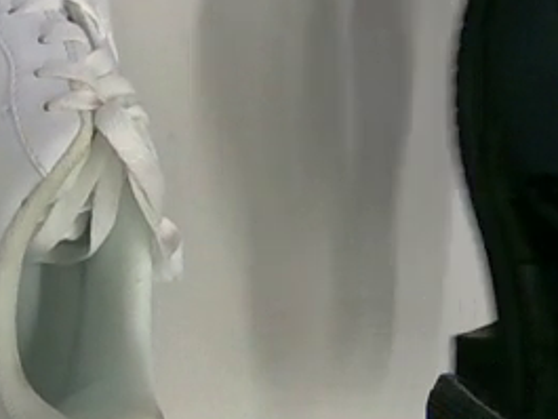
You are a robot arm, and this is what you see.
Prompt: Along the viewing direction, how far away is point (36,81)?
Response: approximately 9.6 inches

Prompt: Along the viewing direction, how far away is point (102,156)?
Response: approximately 9.9 inches

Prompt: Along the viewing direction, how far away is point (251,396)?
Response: approximately 16.7 inches

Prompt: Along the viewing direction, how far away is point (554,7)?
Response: approximately 13.0 inches

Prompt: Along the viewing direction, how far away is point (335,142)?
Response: approximately 18.9 inches

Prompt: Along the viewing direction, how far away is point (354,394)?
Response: approximately 18.8 inches

